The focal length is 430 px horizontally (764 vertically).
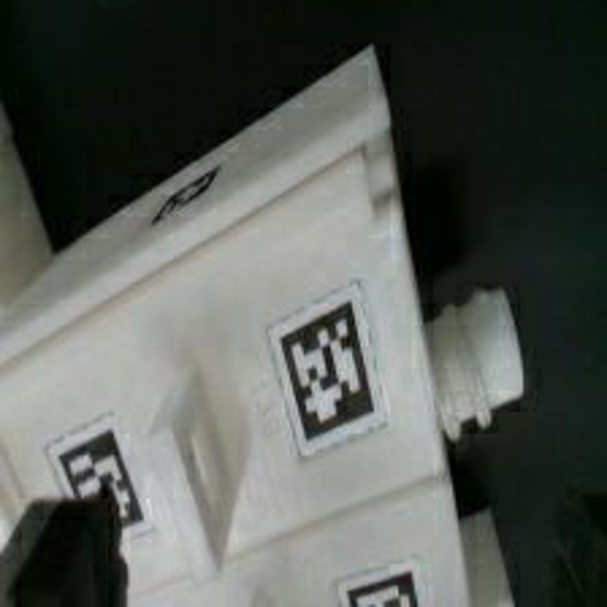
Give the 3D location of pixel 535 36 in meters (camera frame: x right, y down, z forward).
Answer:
(0.075, -0.049, 0.142)

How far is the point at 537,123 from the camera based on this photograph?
0.149 m

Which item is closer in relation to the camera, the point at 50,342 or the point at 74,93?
the point at 50,342

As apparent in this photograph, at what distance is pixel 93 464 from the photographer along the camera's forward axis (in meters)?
0.126

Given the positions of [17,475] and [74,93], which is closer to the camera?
[17,475]

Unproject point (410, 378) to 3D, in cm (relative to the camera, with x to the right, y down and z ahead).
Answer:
(2.7, 1.2, 11.0)

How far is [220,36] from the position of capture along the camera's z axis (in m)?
0.149

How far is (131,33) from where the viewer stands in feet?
0.494

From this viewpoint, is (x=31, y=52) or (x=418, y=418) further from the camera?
(x=31, y=52)

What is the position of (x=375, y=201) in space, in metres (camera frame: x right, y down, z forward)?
(0.016, -0.013, 0.100)

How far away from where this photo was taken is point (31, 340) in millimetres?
112

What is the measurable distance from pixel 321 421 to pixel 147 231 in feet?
0.183

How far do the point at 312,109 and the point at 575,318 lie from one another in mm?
115

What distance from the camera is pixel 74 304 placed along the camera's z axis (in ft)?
0.359

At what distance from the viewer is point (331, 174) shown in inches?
3.89

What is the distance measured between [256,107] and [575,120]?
4.37 inches

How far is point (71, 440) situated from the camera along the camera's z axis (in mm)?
123

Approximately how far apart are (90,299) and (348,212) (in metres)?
0.066

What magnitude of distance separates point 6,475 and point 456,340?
0.136m

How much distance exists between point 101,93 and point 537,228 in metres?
0.162

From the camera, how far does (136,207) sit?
15.2 centimetres
